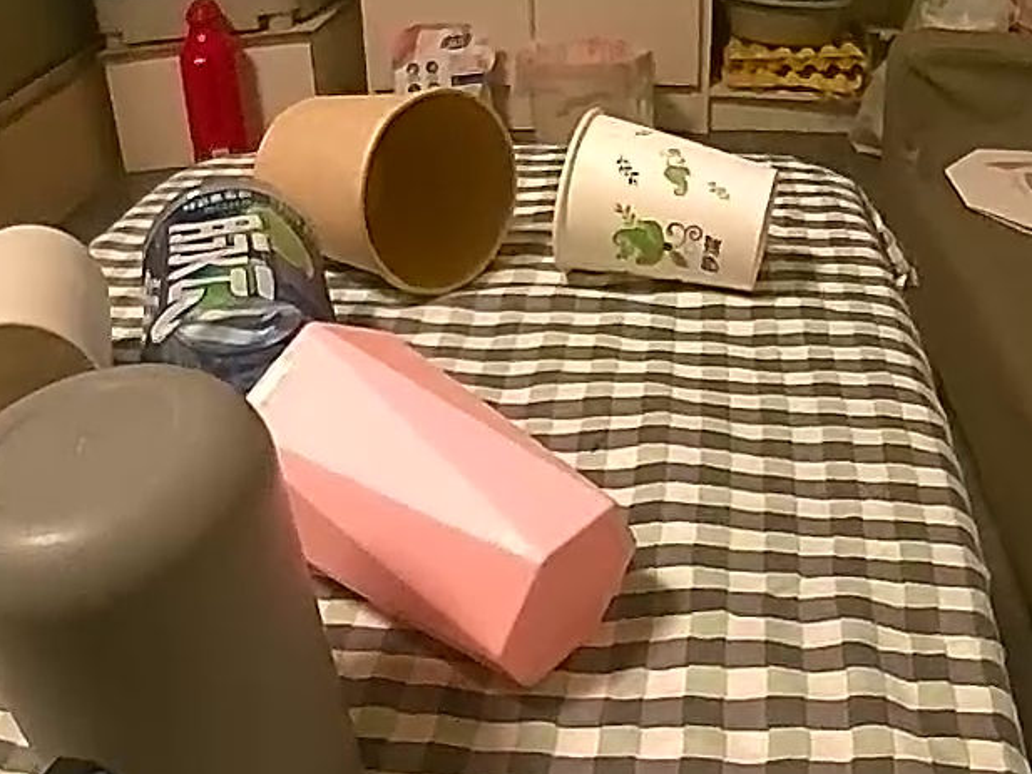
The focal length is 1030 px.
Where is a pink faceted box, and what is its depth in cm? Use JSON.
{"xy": [424, 502], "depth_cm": 24.0}
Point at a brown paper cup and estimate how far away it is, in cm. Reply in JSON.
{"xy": [405, 184], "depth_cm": 44.8}
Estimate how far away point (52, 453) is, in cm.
16.8
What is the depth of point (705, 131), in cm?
203.8
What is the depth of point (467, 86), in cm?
194.0
